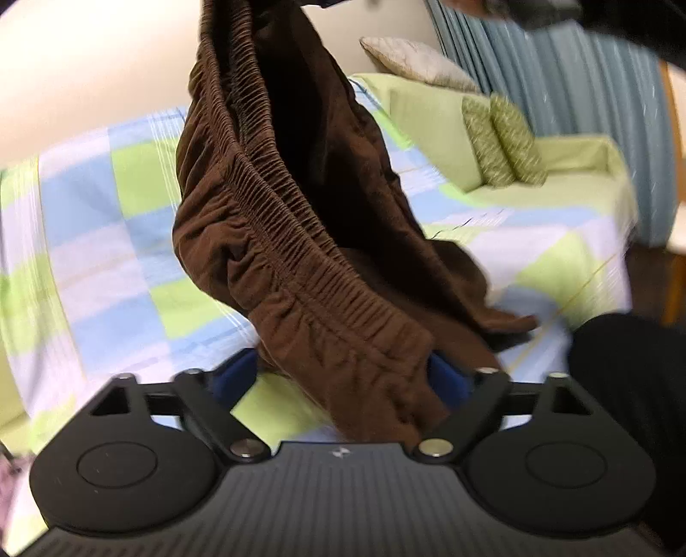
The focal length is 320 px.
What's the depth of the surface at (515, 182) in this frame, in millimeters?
From where the picture was taken, the surface at (515, 182) is about 1036mm away.
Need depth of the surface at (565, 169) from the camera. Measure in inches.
Measured from the camera, the surface at (565, 169) is 41.7in away.
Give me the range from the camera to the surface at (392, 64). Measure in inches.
Seen from the camera, the surface at (392, 64) lies at a depth of 43.5in.
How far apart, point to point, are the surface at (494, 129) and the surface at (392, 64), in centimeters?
From the surface at (494, 129) to the surface at (392, 64) it is 50.7cm.
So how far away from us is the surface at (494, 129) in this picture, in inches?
From where the picture was taken, the surface at (494, 129) is about 39.2in away.
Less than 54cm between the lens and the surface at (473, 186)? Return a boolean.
False
